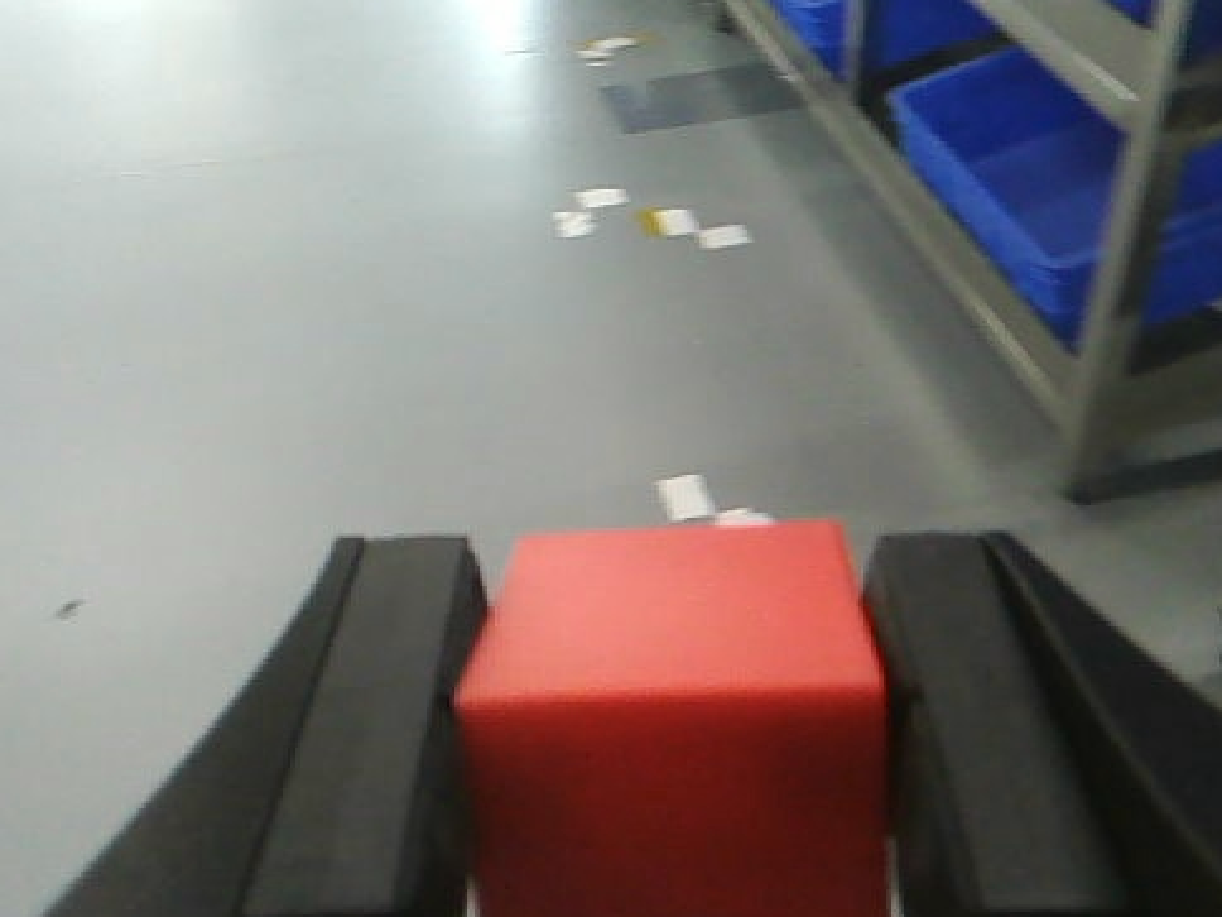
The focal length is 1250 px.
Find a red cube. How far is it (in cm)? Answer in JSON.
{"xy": [675, 688], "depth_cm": 9.7}
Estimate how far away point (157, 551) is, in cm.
141.4
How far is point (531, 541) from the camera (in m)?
0.119
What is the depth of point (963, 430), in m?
1.574
